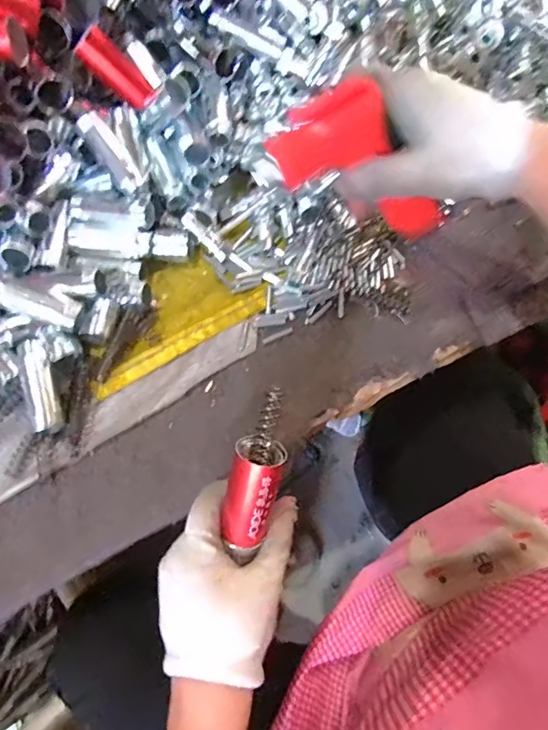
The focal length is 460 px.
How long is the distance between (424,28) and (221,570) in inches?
19.16

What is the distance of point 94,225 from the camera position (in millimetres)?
409

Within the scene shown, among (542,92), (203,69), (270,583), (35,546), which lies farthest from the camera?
(542,92)

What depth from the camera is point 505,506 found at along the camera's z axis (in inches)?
17.92

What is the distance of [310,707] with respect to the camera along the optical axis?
1.306 feet

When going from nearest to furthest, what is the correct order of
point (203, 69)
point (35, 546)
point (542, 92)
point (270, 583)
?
point (270, 583)
point (35, 546)
point (203, 69)
point (542, 92)

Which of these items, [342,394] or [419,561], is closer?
[342,394]

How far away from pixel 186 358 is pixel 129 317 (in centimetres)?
6.0

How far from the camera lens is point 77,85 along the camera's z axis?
1.325ft

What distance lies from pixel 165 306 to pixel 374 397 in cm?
19.9

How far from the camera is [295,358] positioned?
0.393 m

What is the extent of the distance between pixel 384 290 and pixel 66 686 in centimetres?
47.8

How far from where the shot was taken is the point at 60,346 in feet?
1.251

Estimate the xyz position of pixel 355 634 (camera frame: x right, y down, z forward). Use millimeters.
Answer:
(77, 253, 431)

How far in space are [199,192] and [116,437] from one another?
0.234 metres

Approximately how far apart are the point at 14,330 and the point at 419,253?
35.8cm

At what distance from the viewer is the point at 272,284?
411mm

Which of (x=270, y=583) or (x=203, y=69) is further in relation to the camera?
(x=203, y=69)

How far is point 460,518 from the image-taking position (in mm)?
466

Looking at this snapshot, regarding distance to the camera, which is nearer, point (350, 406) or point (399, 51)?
point (350, 406)

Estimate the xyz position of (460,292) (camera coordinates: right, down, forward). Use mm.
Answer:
(164, -64, 405)

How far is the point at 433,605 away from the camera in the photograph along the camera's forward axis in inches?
17.45

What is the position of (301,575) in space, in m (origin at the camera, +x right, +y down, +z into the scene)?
(0.052, 0.393, 0.855)
